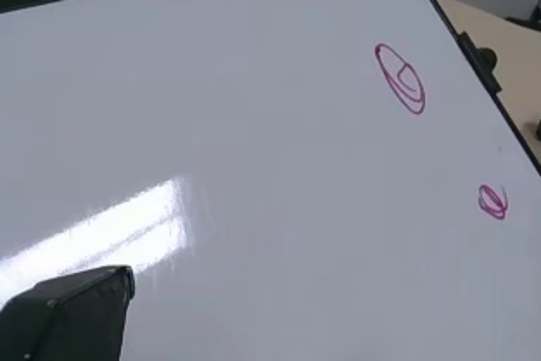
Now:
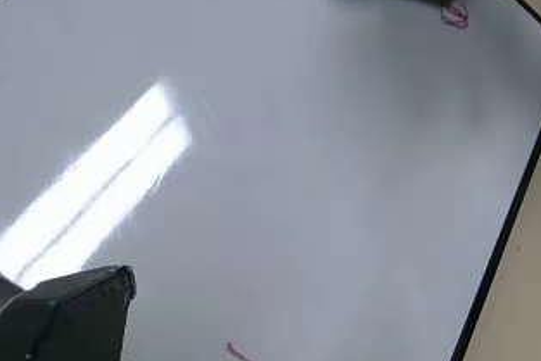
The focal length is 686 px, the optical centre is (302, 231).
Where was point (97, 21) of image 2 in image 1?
[99, 76]
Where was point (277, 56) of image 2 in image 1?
[292, 179]
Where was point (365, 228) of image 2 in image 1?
out of view
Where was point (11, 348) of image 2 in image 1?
on the gripper
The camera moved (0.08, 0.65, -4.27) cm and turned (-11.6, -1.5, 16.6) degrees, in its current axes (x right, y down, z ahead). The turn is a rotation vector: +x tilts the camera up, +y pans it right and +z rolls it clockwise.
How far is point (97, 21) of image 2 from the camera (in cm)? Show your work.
In image 1: (99, 76)
Lens distortion: small
Corrected for the turn = (99, 76) rotated by (11.6, 1.5, -16.6) degrees = (49, -7)
Parallax in x = 49 - 97 = -48 px
Pixels from centre = 49 - 302 = -253 px
Depth = (focal length · move right - pixels from centre · move ahead) / parallax = (686 · 0.08 - (-253) · (-4.27)) / (-48) = (54.88 - 1080.31) / (-48) = -1025.43 / (-48) = 21.4 cm
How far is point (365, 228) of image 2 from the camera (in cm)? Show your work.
In image 1: out of view, so can't triangulate
Depth by eye ≈ 24.2 cm
